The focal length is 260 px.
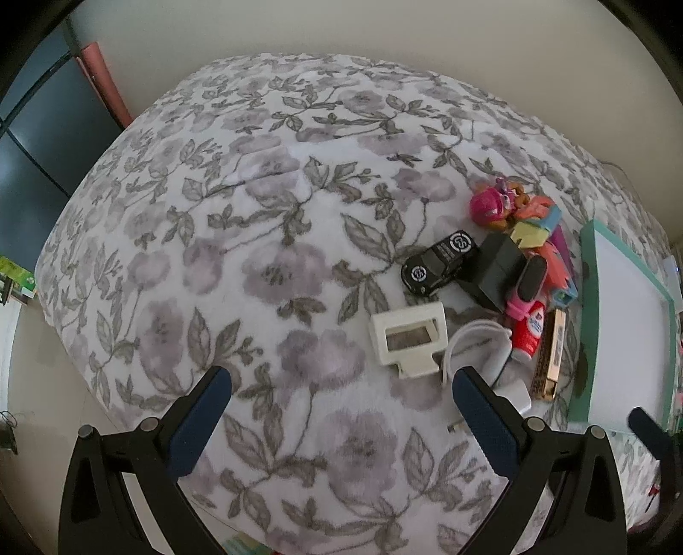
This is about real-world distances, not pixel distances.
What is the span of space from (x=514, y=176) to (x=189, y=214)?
0.384 meters

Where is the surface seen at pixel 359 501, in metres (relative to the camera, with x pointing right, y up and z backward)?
(0.014, -0.159, -0.154)

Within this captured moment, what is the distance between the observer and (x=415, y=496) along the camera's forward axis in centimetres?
15.3

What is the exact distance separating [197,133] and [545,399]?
20.82 inches

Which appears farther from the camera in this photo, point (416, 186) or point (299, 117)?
point (299, 117)

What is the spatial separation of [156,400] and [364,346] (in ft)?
0.642

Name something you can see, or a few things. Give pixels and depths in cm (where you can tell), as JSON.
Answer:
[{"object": "floral blanket", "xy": [256, 264], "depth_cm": 22.0}, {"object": "black box", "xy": [494, 269], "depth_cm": 16.9}, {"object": "pink roll", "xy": [105, 80]}, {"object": "black toy car", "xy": [440, 262], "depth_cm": 19.0}, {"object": "dark cabinet", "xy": [39, 140]}]

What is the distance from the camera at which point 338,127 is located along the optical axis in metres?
0.279

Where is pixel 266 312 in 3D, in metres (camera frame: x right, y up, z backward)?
(-0.060, -0.015, -0.206)

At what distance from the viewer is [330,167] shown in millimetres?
249

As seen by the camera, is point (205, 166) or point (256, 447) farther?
point (205, 166)

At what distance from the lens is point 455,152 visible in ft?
0.845

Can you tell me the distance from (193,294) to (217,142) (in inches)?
8.68

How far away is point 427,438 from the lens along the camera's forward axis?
6.68 inches

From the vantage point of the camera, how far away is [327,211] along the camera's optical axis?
23.4cm

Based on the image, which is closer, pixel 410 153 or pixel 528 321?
pixel 528 321

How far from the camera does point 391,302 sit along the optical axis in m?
0.205

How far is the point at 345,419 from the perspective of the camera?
0.583ft
